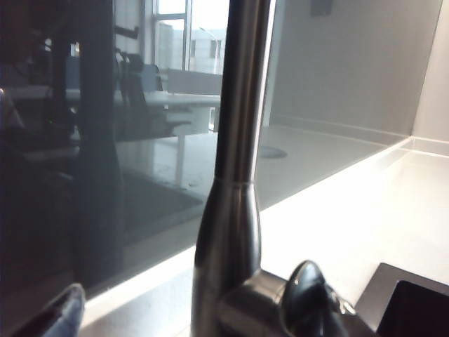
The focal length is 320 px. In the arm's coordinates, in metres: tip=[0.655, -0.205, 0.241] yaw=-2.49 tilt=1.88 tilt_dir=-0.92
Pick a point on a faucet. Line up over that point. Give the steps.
Faucet: at (235, 176)
Going straight down, the gripper lands: below the picture
Offset right in the picture ≈ 0.012 m
Offset up in the picture ≈ 0.087 m
Picture right, in the arm's axes = (cos(yaw), sin(yaw)) = (cos(-2.49), sin(-2.49)) = (-0.795, -0.606)
Picture up, in the arm's axes = (-sin(yaw), cos(yaw)) = (0.606, -0.795)
Move = offset right * picture right + offset up * picture up = 0.012 * (-0.795, -0.606) + 0.087 * (0.606, -0.795) = (0.043, -0.076) m
Goal = tip + move = (0.655, -0.205) + (0.043, -0.076) = (0.698, -0.281) m
Distance to move = sqrt(0.043^2 + (-0.076)^2) = 0.087 m
Lined up already (within 0.02 m)? 0.087 >= 0.02, so no
